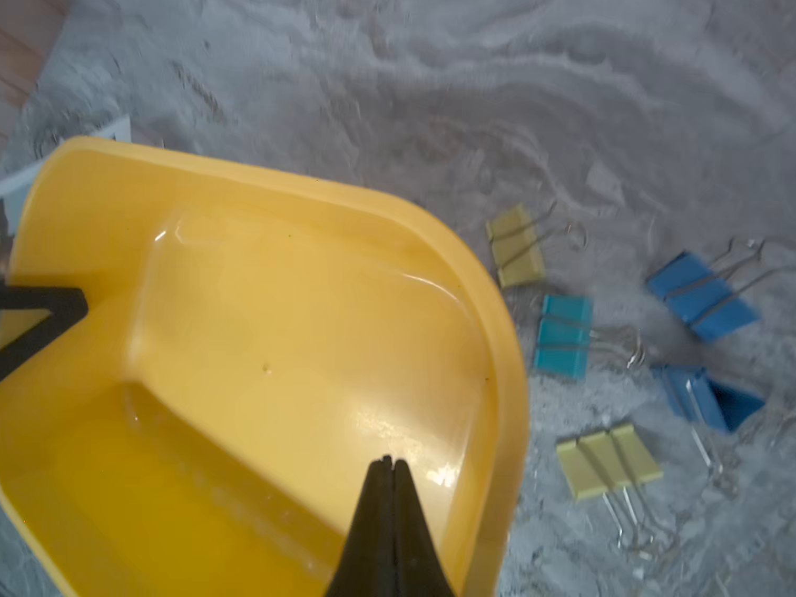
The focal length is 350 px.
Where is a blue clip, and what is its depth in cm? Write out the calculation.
Pixel: (722, 407)
Edges: (688, 420), (711, 379)
Size in the image = √((711 - 688)² + (420 - 379)²) = 47 px
Physical size ≈ 2.9 cm
Distance from the camera = focal length · physical size / size in the image = 350 · 2.9 / 47 = 21.6 cm
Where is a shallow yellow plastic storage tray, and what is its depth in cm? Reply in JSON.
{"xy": [293, 339], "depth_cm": 18.5}
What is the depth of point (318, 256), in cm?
17.9
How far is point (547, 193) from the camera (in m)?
0.288
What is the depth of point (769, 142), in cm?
25.8
